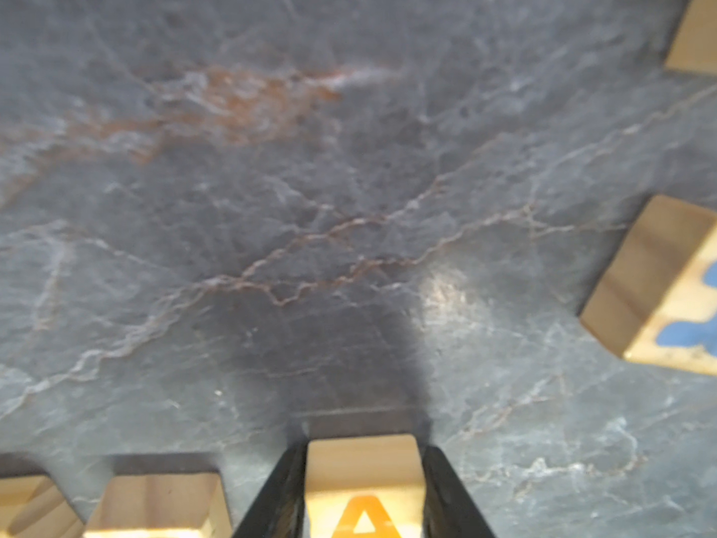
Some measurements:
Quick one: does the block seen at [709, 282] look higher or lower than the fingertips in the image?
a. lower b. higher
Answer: b.
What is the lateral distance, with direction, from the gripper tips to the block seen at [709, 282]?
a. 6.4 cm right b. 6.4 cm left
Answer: a.
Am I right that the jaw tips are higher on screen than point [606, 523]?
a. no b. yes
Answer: b.
